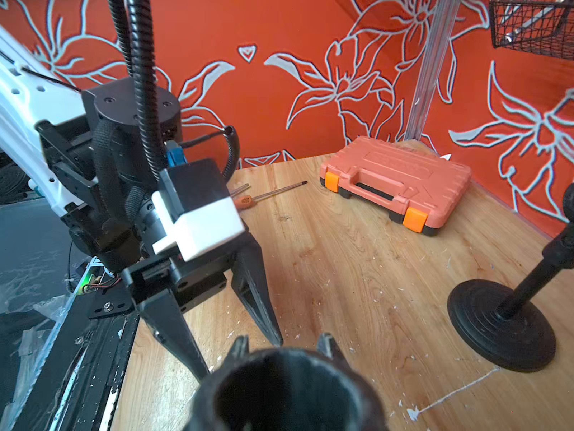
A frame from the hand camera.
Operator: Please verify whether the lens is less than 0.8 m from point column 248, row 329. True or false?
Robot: True
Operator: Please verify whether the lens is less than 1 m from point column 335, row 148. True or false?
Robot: True
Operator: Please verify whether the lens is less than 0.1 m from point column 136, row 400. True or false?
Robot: False
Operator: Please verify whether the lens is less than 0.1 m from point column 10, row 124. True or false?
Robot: False
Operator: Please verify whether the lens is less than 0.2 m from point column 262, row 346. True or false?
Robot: False
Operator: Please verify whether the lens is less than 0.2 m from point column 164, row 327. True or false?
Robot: True
